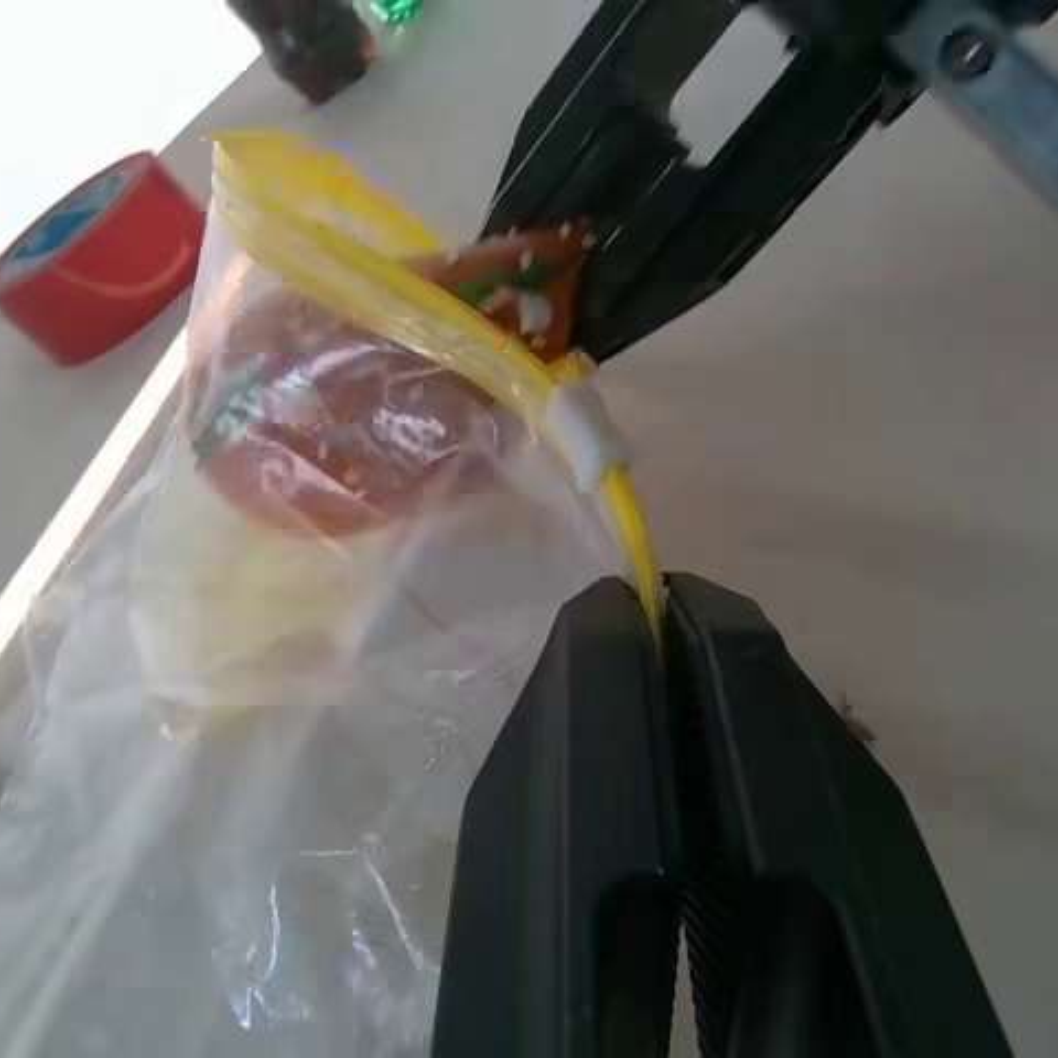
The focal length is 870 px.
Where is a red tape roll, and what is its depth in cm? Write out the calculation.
Location: (106, 258)
Opposite edges: (25, 332), (182, 190)
Span in pixels = sqrt((182 - 25)**2 + (332 - 190)**2) = 212 px
Actual span ~ 10.5 cm
Distance = focal length * actual span / span in pixels = 870 * 10.5 / 212 = 43.1 cm
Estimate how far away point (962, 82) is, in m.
0.11
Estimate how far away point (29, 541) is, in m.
0.34
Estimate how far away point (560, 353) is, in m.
0.14
